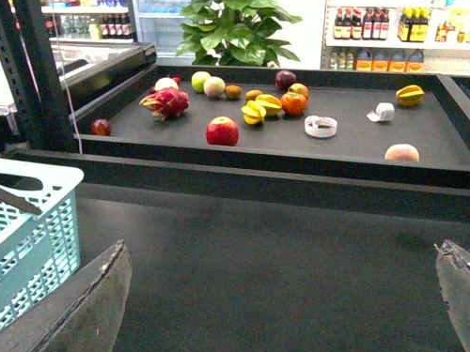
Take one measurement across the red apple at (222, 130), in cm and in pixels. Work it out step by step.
Actual size: about 8.9 cm
Endpoints: (206, 130), (238, 130)
Size in pixels = 238 - 206 = 32 px
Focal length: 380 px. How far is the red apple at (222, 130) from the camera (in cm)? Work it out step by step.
Depth = focal length * actual size / size in pixels = 380 * 8.9 / 32 = 105.7 cm
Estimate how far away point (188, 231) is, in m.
0.749
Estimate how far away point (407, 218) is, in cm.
77.7
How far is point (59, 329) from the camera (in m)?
0.068
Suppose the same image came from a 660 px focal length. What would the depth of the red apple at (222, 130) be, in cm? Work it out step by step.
Depth = focal length * actual size / size in pixels = 660 * 8.9 / 32 = 183.6 cm
